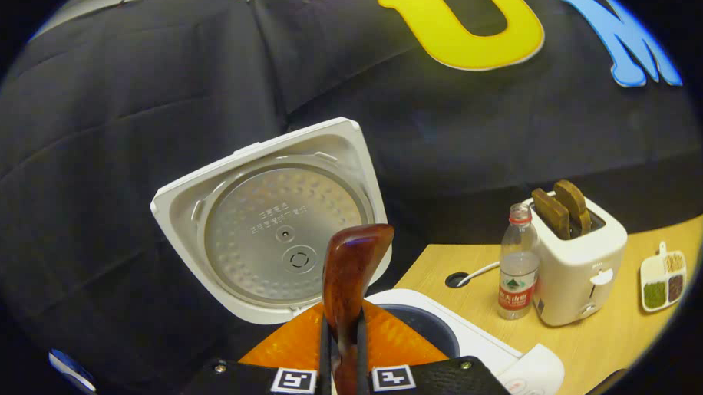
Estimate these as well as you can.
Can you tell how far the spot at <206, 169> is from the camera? Depth: 19.1cm.
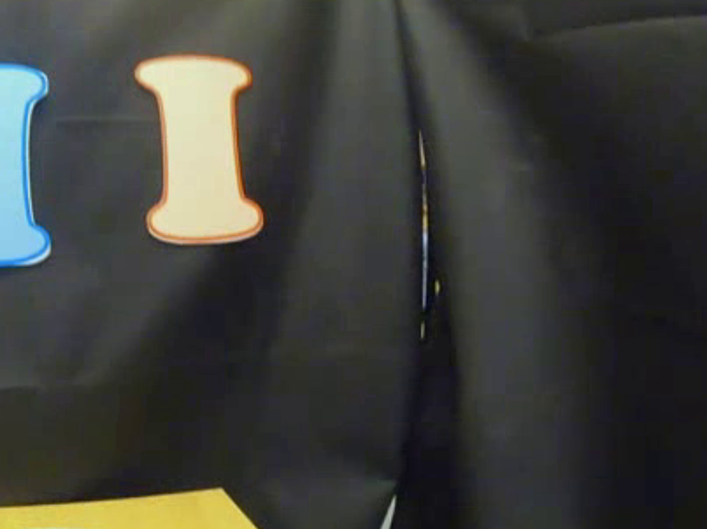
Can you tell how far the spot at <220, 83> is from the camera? Depth: 79.9cm.
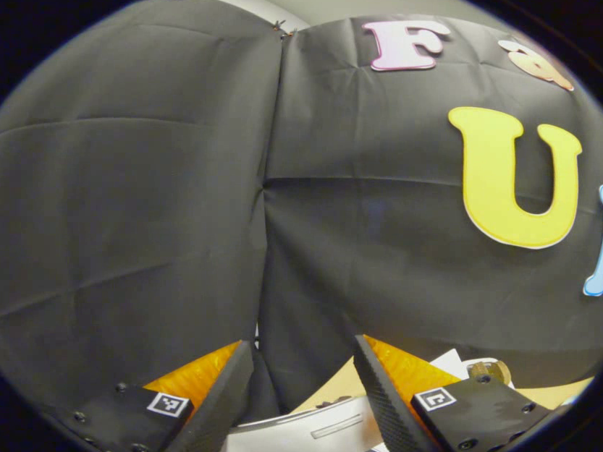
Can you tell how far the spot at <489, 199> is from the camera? Depth: 34.4cm.
